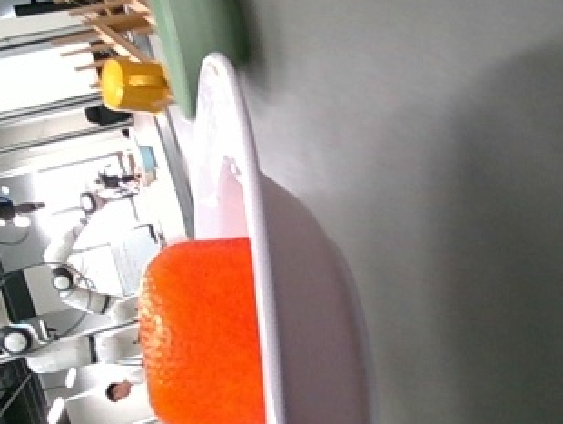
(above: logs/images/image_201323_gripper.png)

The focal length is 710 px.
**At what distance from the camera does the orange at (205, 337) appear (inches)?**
Approx. 7.7 in.

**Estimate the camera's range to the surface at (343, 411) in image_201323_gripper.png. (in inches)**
Approx. 6.0 in.

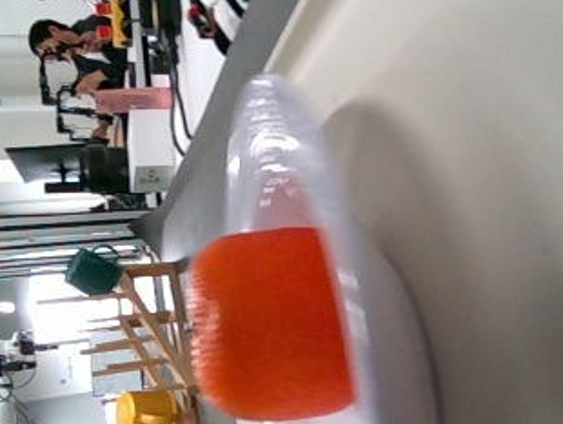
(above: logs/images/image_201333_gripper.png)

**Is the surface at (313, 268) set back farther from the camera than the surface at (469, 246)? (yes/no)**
Yes.

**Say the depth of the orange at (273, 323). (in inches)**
Approx. 8.3 in.

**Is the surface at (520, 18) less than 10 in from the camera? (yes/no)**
Yes.

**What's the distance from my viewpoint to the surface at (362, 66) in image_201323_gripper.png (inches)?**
Approx. 12.9 in.

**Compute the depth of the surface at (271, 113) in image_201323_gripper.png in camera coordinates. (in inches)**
Approx. 21.0 in.

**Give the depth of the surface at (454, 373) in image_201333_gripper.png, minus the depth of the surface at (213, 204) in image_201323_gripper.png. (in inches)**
-3.7 in.

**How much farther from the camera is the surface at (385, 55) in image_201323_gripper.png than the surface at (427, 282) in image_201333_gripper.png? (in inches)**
3.8 in.

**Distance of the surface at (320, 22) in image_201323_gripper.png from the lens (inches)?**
Approx. 14.6 in.

